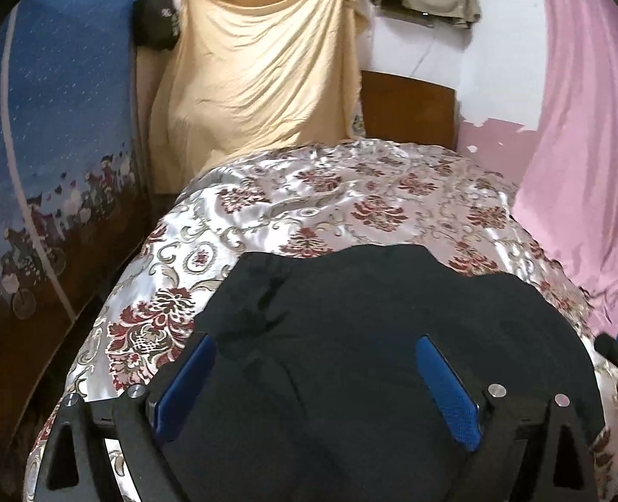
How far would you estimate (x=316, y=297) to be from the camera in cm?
26.6

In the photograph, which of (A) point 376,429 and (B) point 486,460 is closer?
(B) point 486,460

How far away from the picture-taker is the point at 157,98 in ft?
3.414

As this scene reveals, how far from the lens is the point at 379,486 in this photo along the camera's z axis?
0.126 m

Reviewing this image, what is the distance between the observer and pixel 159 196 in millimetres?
1278

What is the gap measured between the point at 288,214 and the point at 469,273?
43.5 cm

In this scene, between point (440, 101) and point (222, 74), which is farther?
point (440, 101)

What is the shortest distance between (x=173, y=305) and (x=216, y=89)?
1.217 meters

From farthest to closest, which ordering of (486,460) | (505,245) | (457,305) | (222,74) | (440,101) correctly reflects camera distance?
(440,101)
(222,74)
(505,245)
(457,305)
(486,460)

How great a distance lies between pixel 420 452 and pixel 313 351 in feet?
0.414

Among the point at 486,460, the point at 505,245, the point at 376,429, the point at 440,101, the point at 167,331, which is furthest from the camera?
the point at 440,101

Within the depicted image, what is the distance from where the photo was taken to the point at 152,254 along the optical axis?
1.451 ft

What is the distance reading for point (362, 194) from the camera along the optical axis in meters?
0.780

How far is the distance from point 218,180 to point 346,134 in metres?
1.097

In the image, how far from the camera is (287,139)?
3.846ft

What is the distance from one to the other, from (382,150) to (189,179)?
3.466 feet

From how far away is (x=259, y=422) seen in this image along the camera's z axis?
16.9cm

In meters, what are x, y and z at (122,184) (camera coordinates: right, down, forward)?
(-0.769, -0.285, 0.872)

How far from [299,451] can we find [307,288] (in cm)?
16.7

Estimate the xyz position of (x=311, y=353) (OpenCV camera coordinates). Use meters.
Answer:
(0.002, 0.088, 0.218)

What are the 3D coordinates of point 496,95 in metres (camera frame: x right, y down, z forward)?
(1.116, -0.965, 1.098)

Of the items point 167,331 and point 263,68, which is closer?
point 167,331

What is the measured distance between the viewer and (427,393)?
0.169 m
